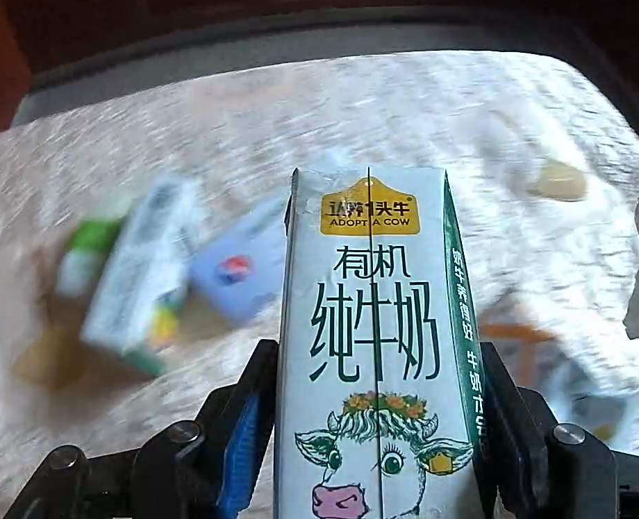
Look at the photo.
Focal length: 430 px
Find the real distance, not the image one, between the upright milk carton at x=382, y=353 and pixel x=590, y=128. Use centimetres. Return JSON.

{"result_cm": 35.5}

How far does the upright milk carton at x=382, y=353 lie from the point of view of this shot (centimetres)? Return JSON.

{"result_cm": 9.4}

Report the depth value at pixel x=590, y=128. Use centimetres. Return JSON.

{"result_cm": 32.2}

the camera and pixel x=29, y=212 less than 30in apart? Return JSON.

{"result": true}

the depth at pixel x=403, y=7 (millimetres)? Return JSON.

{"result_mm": 1242}

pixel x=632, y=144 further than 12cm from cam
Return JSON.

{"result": true}

